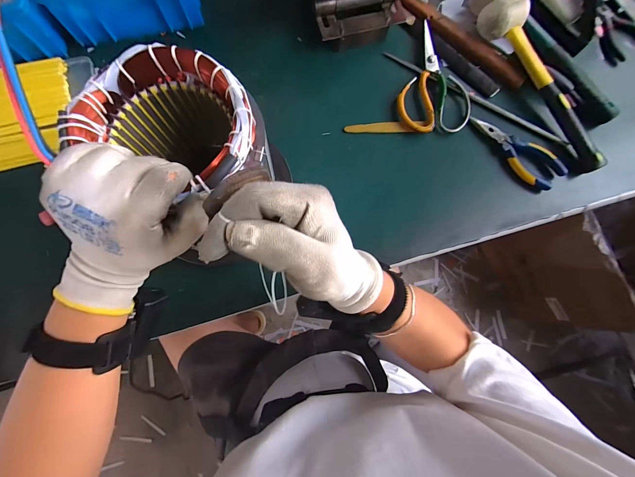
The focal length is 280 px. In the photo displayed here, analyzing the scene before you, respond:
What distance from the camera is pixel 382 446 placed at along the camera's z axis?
0.225 metres

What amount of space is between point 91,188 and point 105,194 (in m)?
0.010

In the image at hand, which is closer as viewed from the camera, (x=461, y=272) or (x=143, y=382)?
(x=143, y=382)

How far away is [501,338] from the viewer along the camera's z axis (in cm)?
121.3

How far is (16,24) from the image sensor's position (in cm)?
35.4

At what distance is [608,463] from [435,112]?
40.6 centimetres

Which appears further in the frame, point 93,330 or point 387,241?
point 387,241

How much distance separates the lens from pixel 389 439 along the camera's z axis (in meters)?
0.229

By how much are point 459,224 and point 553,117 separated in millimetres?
227

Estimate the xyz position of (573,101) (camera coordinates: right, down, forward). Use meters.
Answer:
(0.393, -0.211, 0.434)

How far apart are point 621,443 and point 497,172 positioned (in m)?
1.495

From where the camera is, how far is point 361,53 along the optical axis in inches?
17.47

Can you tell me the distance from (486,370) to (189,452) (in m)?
1.178

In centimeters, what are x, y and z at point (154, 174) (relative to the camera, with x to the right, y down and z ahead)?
(-11.0, -4.4, 18.9)

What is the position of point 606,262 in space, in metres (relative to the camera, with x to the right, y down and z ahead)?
(0.753, 0.061, 0.746)

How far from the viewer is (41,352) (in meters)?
0.221

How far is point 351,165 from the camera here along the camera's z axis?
0.414m

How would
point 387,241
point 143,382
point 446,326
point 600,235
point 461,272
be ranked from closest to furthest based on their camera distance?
point 446,326 < point 387,241 < point 600,235 < point 143,382 < point 461,272

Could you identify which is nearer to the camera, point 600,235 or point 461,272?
point 600,235

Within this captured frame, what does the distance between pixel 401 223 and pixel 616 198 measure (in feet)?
1.056

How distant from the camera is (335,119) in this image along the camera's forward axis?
421 mm

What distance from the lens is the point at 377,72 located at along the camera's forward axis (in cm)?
43.7

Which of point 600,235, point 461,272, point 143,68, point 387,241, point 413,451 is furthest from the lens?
point 461,272
